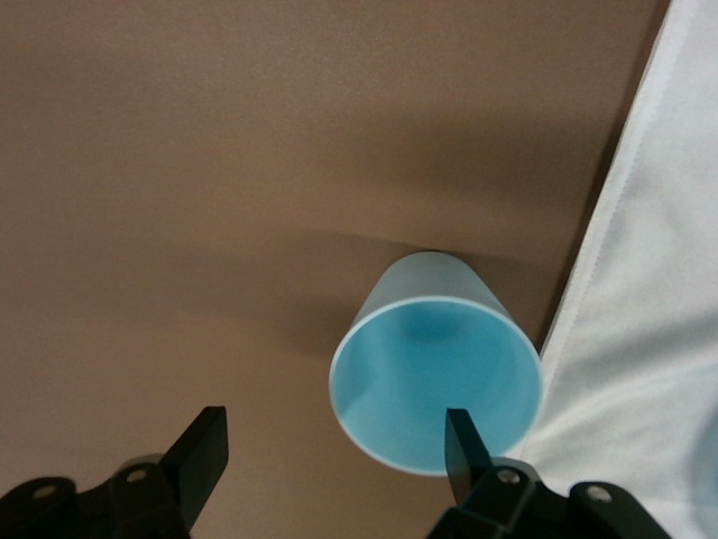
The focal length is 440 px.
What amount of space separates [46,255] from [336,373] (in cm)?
19.8

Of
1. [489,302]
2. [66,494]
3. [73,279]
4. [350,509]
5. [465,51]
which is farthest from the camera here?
[350,509]

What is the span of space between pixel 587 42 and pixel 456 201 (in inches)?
3.39

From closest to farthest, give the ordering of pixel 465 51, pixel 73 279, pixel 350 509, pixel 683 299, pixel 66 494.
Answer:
pixel 66 494 → pixel 465 51 → pixel 683 299 → pixel 73 279 → pixel 350 509

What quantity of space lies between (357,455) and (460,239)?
0.153 m

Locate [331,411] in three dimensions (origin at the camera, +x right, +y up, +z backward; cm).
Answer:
(-1.9, -8.4, -26.5)

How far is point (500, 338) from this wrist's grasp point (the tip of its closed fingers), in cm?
8.7

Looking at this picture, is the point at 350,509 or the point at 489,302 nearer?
the point at 489,302

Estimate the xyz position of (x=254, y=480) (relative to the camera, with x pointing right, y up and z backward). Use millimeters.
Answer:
(-73, -138, -291)

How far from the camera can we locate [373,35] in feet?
0.629

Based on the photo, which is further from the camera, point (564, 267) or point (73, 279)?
point (73, 279)

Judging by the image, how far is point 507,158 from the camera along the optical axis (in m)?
0.204

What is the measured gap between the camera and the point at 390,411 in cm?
19.5

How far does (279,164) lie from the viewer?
0.708ft

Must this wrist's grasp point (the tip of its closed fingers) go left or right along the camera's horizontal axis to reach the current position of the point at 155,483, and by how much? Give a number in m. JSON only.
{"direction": "left", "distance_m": 0.040}

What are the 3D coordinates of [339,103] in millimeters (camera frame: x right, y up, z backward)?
(-11, 80, -203)

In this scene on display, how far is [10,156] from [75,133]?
42 mm

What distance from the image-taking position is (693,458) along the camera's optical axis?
0.815 ft

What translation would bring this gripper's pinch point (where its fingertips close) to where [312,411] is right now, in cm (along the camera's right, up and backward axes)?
(-2.0, -2.2, -10.2)

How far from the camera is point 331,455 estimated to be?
0.277 metres

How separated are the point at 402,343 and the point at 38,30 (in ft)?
0.769

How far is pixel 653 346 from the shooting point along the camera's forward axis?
22.8cm

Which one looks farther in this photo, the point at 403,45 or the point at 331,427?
the point at 331,427

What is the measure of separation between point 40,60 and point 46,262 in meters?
0.108

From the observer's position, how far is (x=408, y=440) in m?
0.183

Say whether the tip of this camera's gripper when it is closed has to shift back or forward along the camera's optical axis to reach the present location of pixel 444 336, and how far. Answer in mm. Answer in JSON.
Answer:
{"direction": "forward", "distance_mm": 72}

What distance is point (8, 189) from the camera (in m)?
0.235
